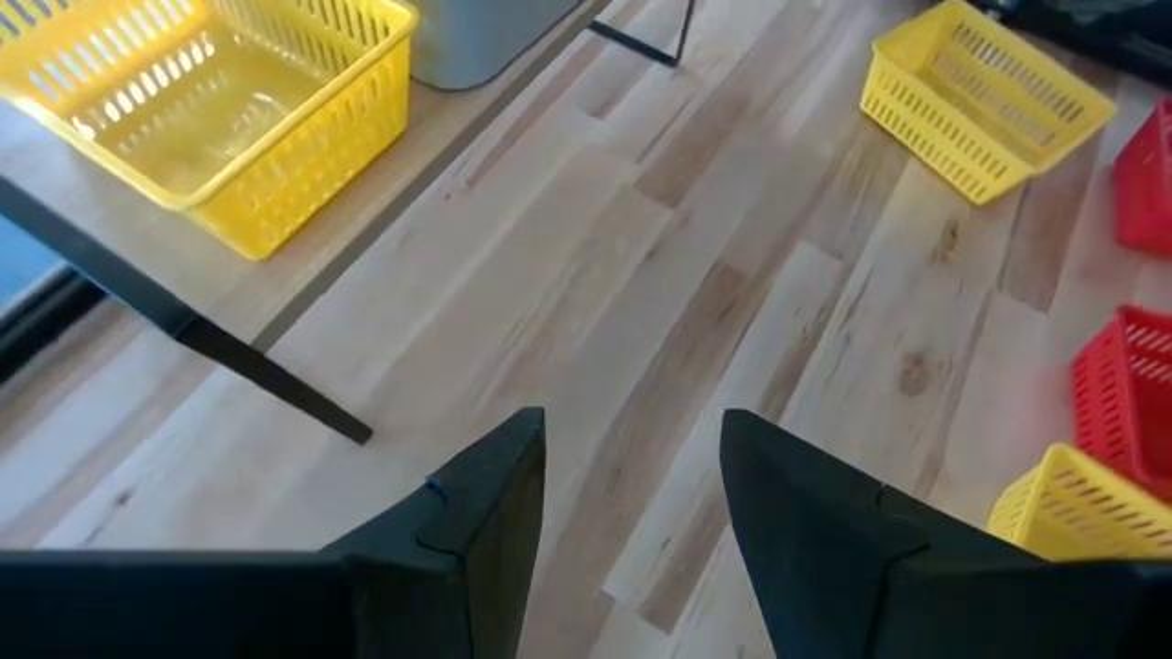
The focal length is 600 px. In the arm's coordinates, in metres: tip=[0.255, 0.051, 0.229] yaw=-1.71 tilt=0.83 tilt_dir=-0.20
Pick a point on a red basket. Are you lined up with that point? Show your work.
Red basket: at (1125, 359)
Spot straight below the gripper: (582, 574)
Gap right in the picture ≈ 0.315 m
Gap up in the picture ≈ 0.111 m
Picture right, in the arm's axes = (cos(yaw), sin(yaw)) = (cos(-1.71), sin(-1.71)) = (-0.139, -0.990)
Picture up, in the arm's axes = (-sin(yaw), cos(yaw)) = (0.990, -0.139)
Move = gap right * picture right + gap up * picture up = 0.315 * (-0.139, -0.990) + 0.111 * (0.990, -0.139) = (0.066, -0.327) m
Target = tip + move = (0.255, 0.051) + (0.066, -0.327) = (0.321, -0.276) m
Length of the move = sqrt(0.066^2 + (-0.327)^2) = 0.334 m
Lined up (within 0.02 m)? 0.334 >= 0.02, so no
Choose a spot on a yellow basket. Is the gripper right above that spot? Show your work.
Yellow basket: at (229, 99)
Spot straight below the gripper: (582, 574)
Gap right in the picture ≈ -0.167 m
Gap up in the picture ≈ 0.184 m
Picture right, in the arm's axes = (cos(yaw), sin(yaw)) = (cos(-1.71), sin(-1.71)) = (-0.139, -0.990)
Picture up, in the arm's axes = (-sin(yaw), cos(yaw)) = (0.990, -0.139)
Move = gap right * picture right + gap up * picture up = -0.167 * (-0.139, -0.990) + 0.184 * (0.990, -0.139) = (0.205, 0.140) m
Target = tip + move = (0.255, 0.051) + (0.205, 0.140) = (0.460, 0.191) m
Length of the move = sqrt(0.205^2 + 0.140^2) = 0.248 m
Lined up (within 0.02 m)? 0.248 >= 0.02, so no
